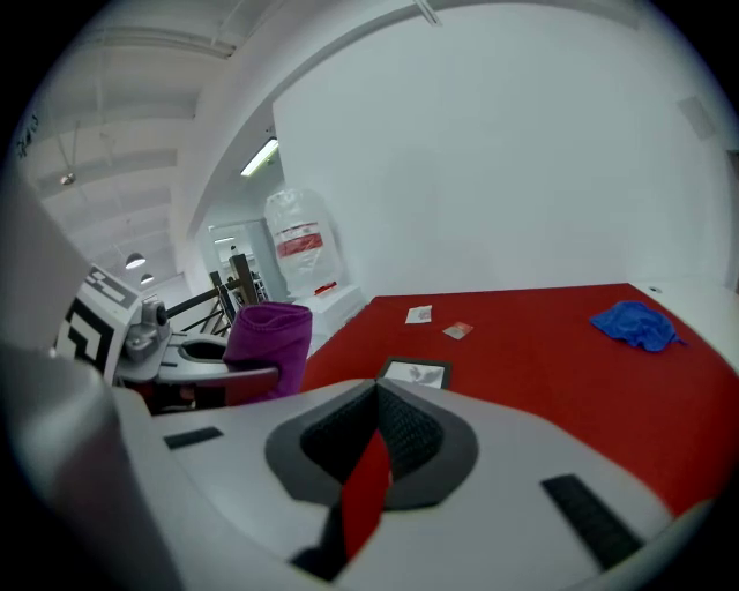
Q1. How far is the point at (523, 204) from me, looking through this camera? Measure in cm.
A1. Roughly 46.8 cm.

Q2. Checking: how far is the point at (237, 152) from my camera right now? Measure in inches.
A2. Approximately 80.2 in.

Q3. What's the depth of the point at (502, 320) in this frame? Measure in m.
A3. It's 0.449 m away.

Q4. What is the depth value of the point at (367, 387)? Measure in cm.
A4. 9.4 cm, roughly.

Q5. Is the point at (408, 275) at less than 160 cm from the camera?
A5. Yes

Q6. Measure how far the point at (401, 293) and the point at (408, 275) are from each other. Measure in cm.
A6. I'd say 10.0 cm.

